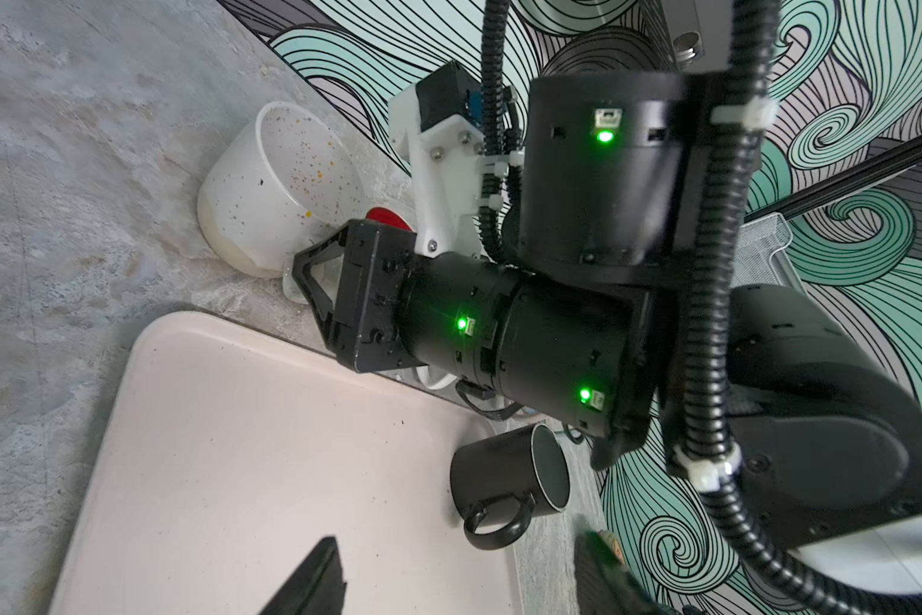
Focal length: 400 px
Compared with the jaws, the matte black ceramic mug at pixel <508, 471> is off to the right.
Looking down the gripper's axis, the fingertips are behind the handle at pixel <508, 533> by 0.168 m.
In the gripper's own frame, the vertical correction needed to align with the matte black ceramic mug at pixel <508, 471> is 0.199 m down.
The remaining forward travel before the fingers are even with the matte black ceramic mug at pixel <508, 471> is 0.218 m.
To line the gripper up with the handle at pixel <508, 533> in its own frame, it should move 0.046 m right and 0.215 m down.
